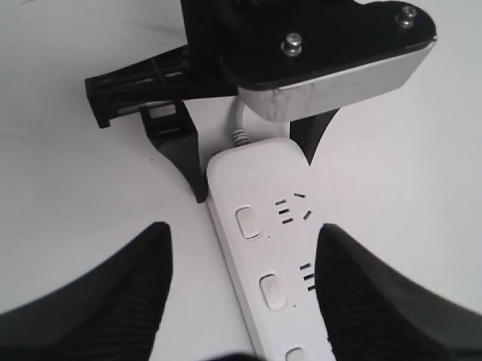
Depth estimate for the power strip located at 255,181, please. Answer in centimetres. about 23.8 cm
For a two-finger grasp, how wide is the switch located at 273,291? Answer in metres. about 0.011 m
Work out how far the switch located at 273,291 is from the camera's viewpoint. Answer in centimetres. about 21.8 cm
